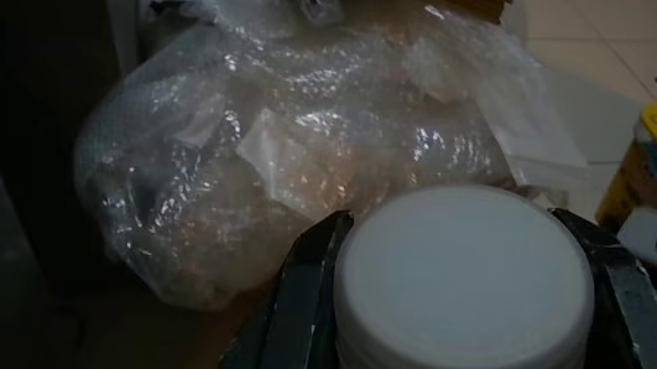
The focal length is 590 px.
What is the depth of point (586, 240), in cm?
8.6
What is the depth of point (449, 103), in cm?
73.9
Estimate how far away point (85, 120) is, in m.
0.64
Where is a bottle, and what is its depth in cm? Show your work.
Position in the image: (466, 289)
Edges: (339, 348), (583, 351)
Size in the image = √((583 - 339)² + (351 - 348)²) = 244 px
Actual size ≈ 3.1 cm
Depth = focal length · actual size / size in the image = 590 · 3.1 / 244 = 7.5 cm
